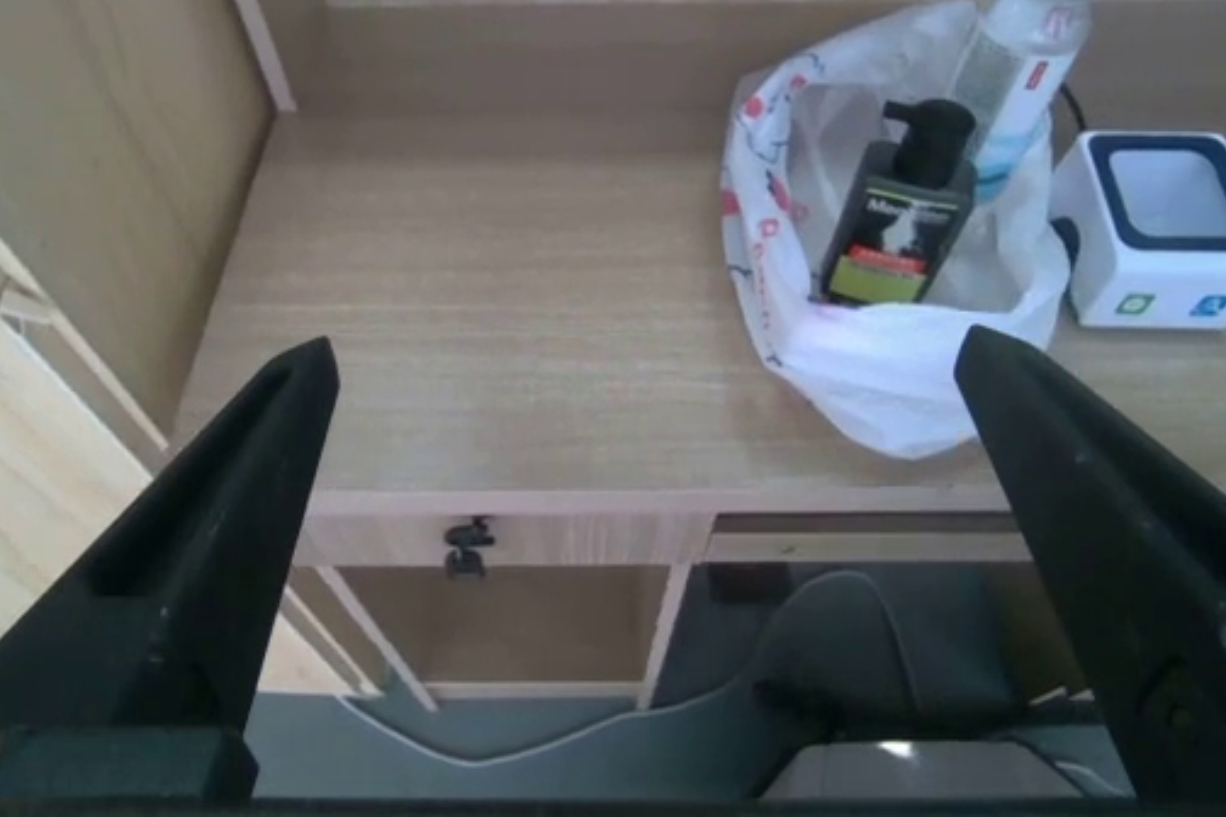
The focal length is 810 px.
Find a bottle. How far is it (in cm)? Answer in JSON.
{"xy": [913, 188], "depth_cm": 41.7}
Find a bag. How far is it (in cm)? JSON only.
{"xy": [869, 356], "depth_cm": 38.6}
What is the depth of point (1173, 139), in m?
0.48
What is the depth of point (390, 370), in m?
0.47
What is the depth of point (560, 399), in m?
0.46
